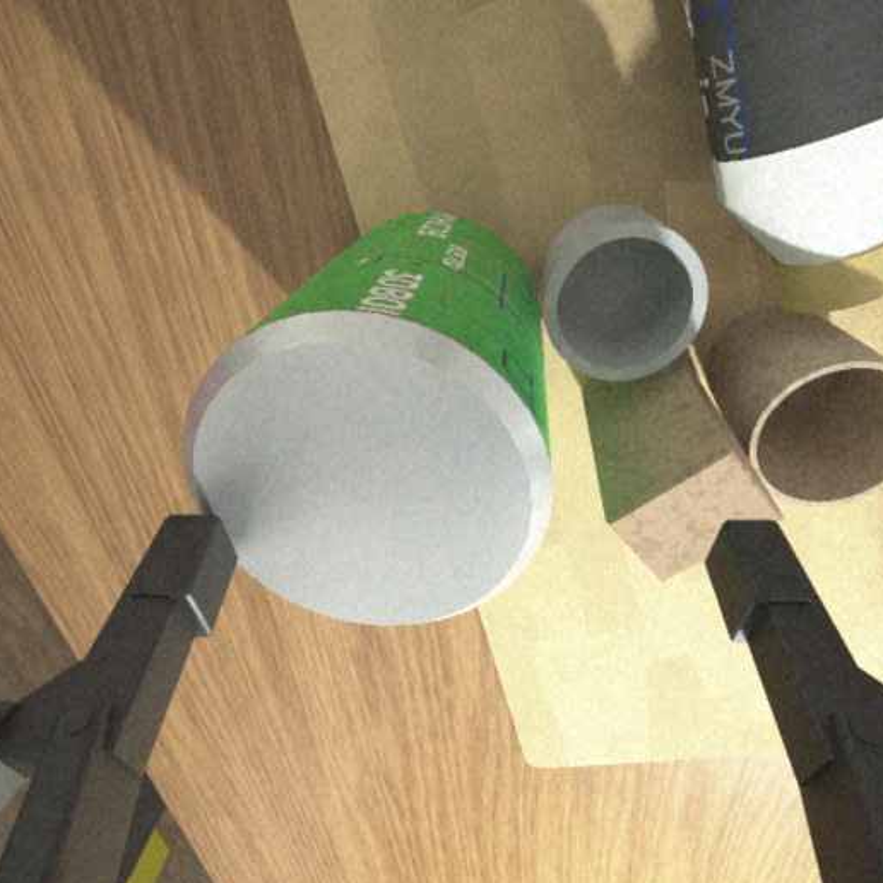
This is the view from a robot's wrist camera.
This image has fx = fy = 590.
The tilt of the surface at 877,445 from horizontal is 89°.
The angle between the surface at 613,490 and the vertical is 0°.
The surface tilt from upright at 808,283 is 44°.
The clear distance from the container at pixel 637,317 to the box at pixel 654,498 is 0.5 cm.
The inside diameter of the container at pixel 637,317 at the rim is 3.7 cm.
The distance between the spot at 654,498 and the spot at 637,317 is 7.8 cm.
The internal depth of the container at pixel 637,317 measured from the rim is 3.0 cm.
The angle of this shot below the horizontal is 60°.
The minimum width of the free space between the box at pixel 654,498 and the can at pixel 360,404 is 2.1 cm.
